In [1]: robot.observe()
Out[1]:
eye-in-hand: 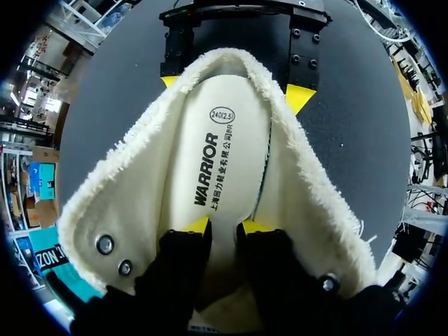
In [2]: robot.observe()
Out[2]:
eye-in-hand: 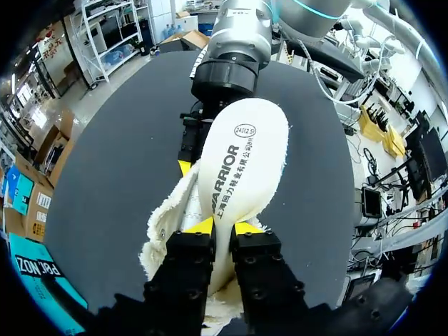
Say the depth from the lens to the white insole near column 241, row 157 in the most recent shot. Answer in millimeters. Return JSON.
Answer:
{"answer_mm": 97}
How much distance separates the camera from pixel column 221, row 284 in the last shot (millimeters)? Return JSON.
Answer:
{"answer_mm": 93}
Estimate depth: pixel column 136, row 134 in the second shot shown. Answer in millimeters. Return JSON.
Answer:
{"answer_mm": 265}
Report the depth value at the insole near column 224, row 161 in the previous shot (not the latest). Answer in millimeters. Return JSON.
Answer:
{"answer_mm": 97}
